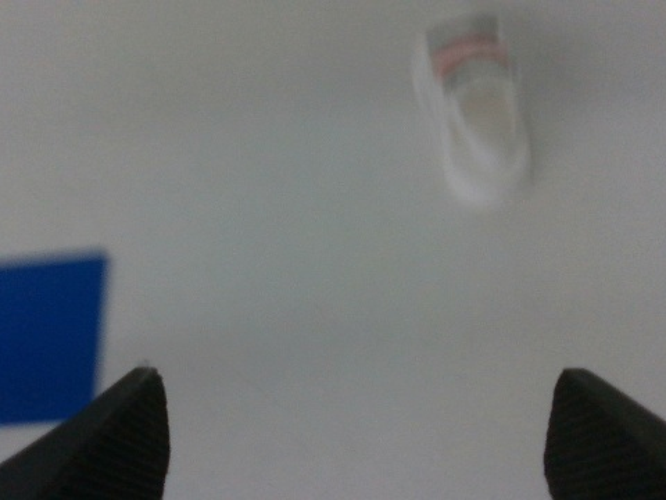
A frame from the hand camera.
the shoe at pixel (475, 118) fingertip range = 25.6 cm.
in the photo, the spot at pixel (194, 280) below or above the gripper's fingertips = Above.
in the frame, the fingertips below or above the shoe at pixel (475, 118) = Below.
